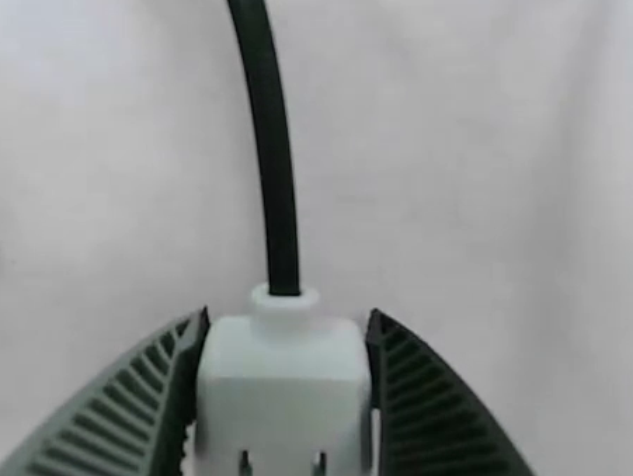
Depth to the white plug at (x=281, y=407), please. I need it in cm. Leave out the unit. 10.1
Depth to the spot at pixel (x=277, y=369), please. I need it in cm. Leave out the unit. 10.0
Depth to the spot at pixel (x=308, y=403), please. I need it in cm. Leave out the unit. 10.1
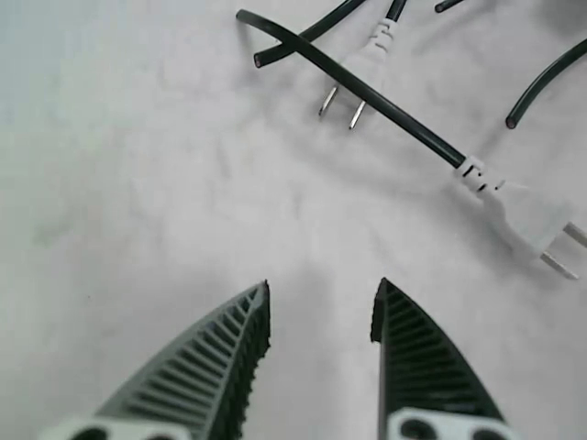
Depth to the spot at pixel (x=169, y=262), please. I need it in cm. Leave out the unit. 14.8
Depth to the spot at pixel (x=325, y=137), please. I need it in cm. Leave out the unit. 14.9
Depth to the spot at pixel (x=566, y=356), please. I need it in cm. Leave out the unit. 12.5
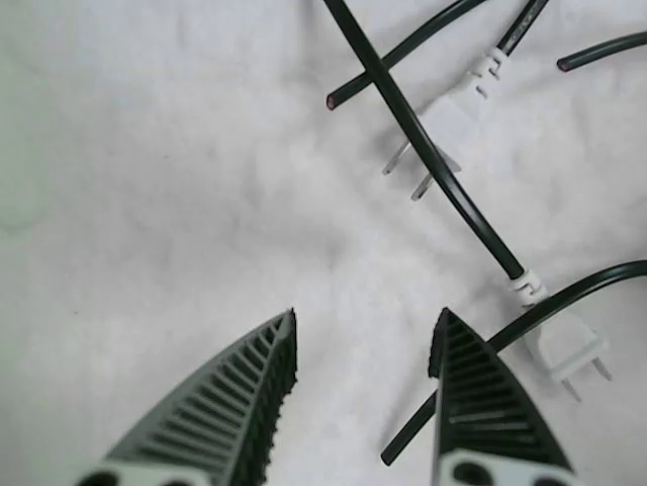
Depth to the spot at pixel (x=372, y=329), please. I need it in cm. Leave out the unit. 14.8
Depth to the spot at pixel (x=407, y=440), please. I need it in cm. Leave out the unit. 15.0
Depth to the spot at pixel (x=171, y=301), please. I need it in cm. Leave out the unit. 14.5
